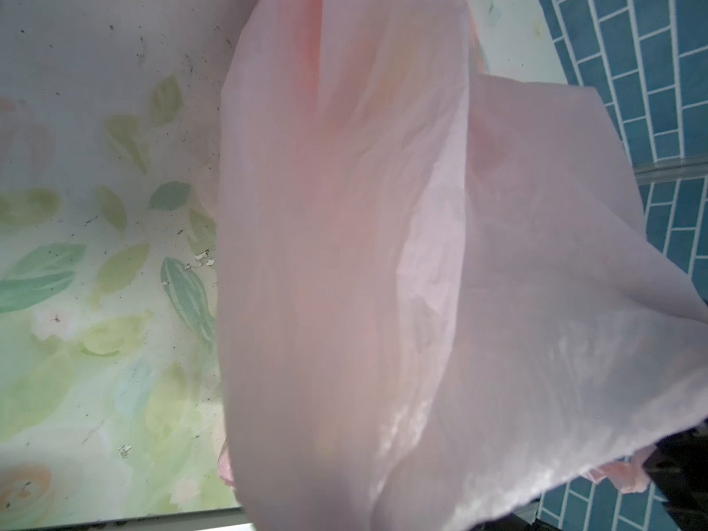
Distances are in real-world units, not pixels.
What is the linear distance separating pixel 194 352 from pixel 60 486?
10.0cm

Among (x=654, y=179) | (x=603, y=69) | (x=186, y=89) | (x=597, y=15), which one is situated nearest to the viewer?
(x=186, y=89)

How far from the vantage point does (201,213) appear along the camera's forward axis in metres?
0.202

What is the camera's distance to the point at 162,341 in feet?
0.614

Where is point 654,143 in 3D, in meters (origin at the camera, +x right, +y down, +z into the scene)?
(0.678, -0.255, 0.767)

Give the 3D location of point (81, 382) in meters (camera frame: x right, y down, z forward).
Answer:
(-0.163, 0.065, 0.159)

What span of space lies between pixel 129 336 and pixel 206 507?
0.140m

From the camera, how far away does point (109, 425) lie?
0.168m

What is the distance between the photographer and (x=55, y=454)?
15.1cm

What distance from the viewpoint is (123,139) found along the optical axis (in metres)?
0.173

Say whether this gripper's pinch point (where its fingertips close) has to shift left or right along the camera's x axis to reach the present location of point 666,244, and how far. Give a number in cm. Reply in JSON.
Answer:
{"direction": "right", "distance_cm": 72.8}

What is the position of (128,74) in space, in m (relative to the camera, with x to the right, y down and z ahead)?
(-0.135, -0.106, 0.174)

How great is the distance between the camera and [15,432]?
14.0cm

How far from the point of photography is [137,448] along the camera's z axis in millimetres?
178

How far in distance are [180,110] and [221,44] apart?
55 millimetres

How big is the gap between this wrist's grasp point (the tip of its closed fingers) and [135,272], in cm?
16.6

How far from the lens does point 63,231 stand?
15.5 cm

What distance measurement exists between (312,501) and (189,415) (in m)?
0.163

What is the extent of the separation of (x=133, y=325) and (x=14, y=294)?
0.186 ft

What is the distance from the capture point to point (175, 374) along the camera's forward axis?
19.3 cm

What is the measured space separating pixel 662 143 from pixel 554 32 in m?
0.393

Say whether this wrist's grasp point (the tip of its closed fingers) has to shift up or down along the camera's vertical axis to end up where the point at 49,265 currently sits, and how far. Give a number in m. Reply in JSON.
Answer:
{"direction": "up", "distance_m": 0.059}

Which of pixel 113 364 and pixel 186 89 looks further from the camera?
pixel 186 89

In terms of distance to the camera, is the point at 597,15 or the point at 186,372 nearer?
the point at 186,372

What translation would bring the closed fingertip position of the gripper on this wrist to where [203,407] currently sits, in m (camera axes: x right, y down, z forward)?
(-0.104, 0.040, 0.116)

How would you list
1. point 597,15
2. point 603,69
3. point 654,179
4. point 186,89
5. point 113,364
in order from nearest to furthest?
1. point 113,364
2. point 186,89
3. point 597,15
4. point 603,69
5. point 654,179

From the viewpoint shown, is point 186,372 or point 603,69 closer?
point 186,372
